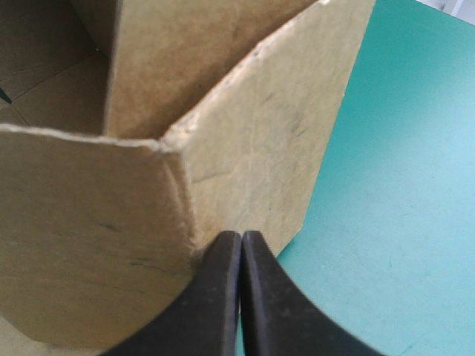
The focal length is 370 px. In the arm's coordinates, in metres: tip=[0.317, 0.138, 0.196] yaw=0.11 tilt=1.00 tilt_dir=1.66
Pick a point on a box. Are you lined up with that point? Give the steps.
Box: pixel (121, 183)
Spot straight below the gripper: (229, 340)
Error right in the picture ≈ -0.032 m
Error up in the picture ≈ 0.001 m
Picture right, in the arm's axes = (cos(yaw), sin(yaw)) = (cos(0.11), sin(0.11)) = (0.994, 0.110)
Picture up, in the arm's axes = (-sin(yaw), cos(yaw)) = (-0.110, 0.994)
Move = error right × picture right + error up × picture up = -0.032 × (0.994, 0.110) + 0.001 × (-0.110, 0.994) = (-0.032, -0.003) m
Goal = tip + move = (0.317, 0.138) + (-0.032, -0.003) = (0.285, 0.135) m
Distance to move = √((-0.032)² + (-0.003)²) = 0.032 m
Lined up (within 0.02 m)? 0.032 ≥ 0.02, so no
